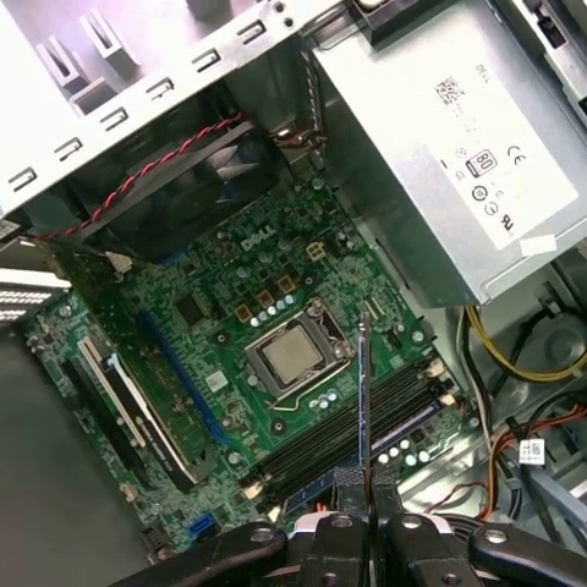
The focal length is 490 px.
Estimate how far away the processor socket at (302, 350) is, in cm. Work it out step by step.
Actual size ≈ 6.6 cm
Edge pixels: (261, 381), (337, 326)
Size in pixels = √((337 - 261)² + (381 - 326)²) = 94 px
Depth = focal length × actual size / size in pixels = 490 × 6.6 / 94 = 34.4 cm
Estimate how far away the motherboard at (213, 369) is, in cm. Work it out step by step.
Actual size ≈ 24.6 cm
Edge pixels: (80, 420), (401, 299)
Size in pixels = √((401 - 80)² + (420 - 299)²) = 343 px
Depth = focal length × actual size / size in pixels = 490 × 24.6 / 343 = 35.1 cm
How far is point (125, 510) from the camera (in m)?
0.338
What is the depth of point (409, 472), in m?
0.341
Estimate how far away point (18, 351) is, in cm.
34.0
